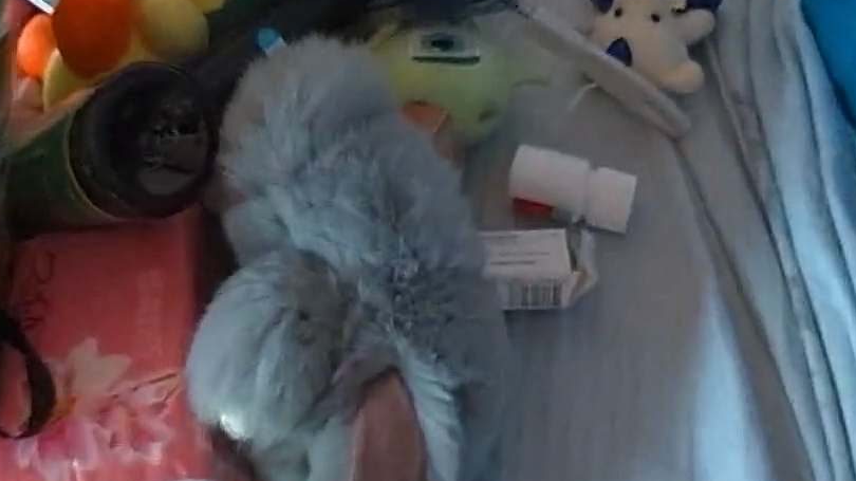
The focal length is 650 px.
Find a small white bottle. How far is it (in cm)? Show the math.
Pixel: (570, 186)
Opposite edges: (510, 169), (633, 208)
Size in pixels = √((633 - 510)² + (208 - 169)²) = 129 px
Actual size ≈ 5.1 cm
Depth = focal length × actual size / size in pixels = 650 × 5.1 / 129 = 25.7 cm
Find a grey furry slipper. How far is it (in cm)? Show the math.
Pixel: (356, 298)
Opposite edges: (202, 317), (508, 367)
Size in pixels = √((508 - 202)² + (367 - 317)²) = 310 px
Actual size ≈ 8.9 cm
Depth = focal length × actual size / size in pixels = 650 × 8.9 / 310 = 18.7 cm
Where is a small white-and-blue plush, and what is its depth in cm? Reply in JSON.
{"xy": [654, 29], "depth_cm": 26.9}
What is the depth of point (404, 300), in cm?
17.6
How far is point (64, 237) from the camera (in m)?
0.222
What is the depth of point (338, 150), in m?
0.172
